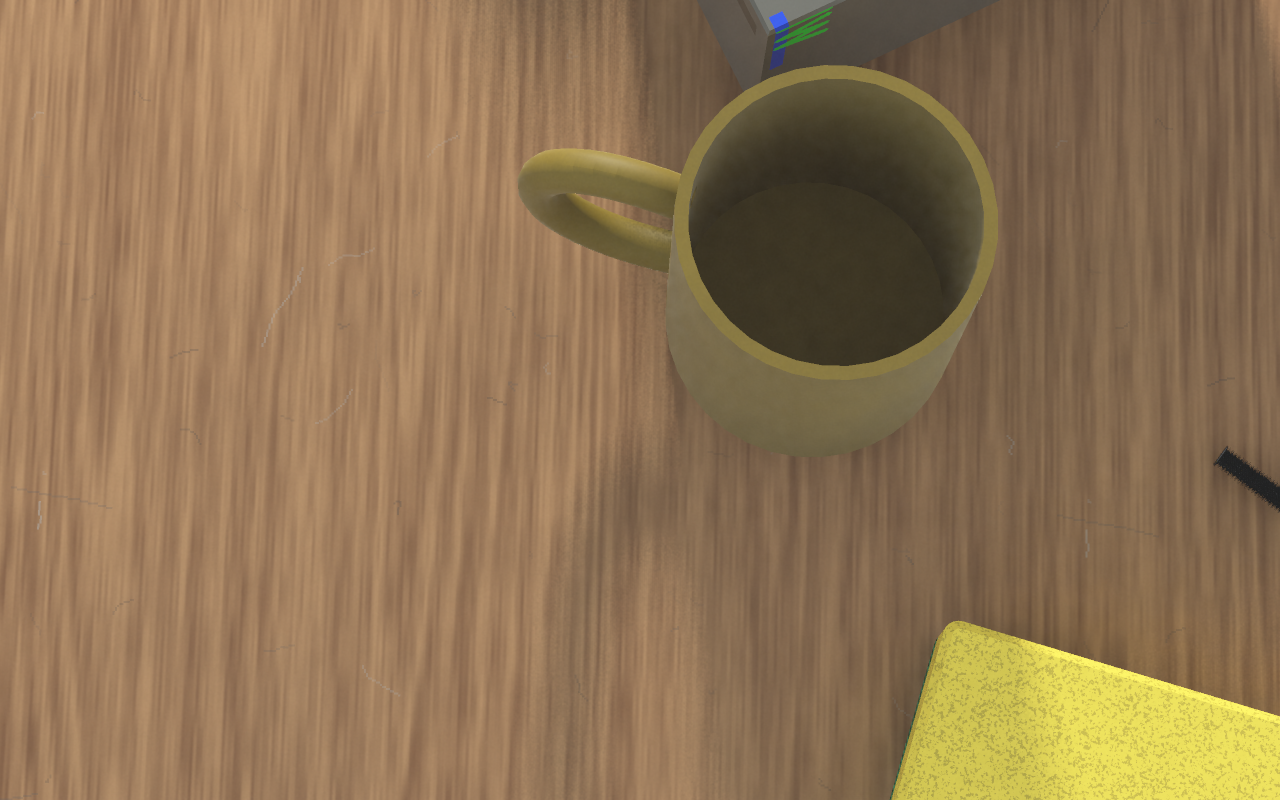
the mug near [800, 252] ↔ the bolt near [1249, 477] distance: 11.7 centimeters
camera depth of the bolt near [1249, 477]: 80.9 centimeters
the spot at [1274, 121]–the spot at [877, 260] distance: 10.3 centimeters
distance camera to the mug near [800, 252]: 82.0 centimeters
